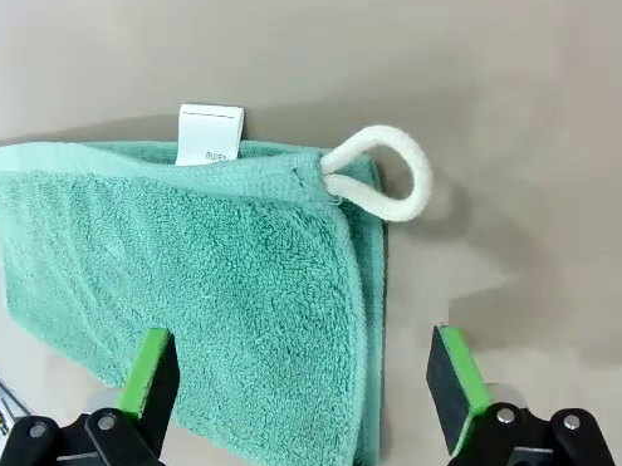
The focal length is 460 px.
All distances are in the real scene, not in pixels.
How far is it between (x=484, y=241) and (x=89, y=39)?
0.202 meters

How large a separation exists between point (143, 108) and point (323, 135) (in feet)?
0.303

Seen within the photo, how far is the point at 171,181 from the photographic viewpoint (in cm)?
17.9

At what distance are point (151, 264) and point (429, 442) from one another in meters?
0.155

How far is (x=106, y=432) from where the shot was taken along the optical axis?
0.084m

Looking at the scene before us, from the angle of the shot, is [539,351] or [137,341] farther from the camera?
[137,341]

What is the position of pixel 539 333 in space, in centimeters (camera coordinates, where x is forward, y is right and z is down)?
(13.6, 7.6, 3.4)

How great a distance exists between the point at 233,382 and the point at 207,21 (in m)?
0.164

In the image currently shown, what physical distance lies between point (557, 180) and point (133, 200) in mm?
177

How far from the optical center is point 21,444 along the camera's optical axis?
0.253ft

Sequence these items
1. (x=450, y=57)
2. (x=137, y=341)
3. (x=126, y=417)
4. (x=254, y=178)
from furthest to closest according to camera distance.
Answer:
(x=137, y=341)
(x=254, y=178)
(x=450, y=57)
(x=126, y=417)

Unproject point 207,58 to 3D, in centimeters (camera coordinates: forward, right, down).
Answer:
(16.4, -3.9, -6.7)

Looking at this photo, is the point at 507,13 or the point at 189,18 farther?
the point at 189,18

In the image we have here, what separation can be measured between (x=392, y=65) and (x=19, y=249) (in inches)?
12.90

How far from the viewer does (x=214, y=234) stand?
7.14 inches

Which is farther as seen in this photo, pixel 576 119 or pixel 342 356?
pixel 342 356

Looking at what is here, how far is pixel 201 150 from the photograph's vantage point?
0.576ft

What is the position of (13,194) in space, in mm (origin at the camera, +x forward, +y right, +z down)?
(290, -223, -27)

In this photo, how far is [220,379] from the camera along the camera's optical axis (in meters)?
0.218

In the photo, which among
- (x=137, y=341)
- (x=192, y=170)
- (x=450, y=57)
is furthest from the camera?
(x=137, y=341)

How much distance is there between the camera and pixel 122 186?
205 millimetres

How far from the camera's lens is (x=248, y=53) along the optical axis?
0.505ft

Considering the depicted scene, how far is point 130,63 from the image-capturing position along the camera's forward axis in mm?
186
